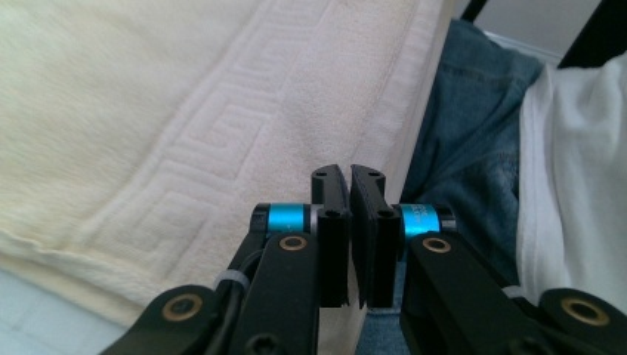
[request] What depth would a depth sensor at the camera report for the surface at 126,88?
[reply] The camera sees the surface at 126,88 at a depth of 161 millimetres.
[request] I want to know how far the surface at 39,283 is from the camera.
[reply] Relative to the camera, the surface at 39,283 sits at a depth of 115 millimetres.
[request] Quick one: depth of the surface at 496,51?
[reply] The distance between the lens and the surface at 496,51 is 307 millimetres.
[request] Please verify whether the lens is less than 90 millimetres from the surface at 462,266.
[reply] yes
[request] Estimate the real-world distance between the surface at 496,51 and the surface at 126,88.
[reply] The surface at 126,88 lies at a distance from the surface at 496,51 of about 317 millimetres.
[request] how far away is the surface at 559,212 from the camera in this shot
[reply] The camera's distance to the surface at 559,212 comes out to 182 millimetres.
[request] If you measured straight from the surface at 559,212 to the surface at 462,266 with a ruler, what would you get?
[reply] In the real scene, the surface at 559,212 and the surface at 462,266 are separated by 164 millimetres, point to point.
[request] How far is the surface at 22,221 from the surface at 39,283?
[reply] The straight-line distance between the surface at 22,221 and the surface at 39,283 is 28 millimetres.
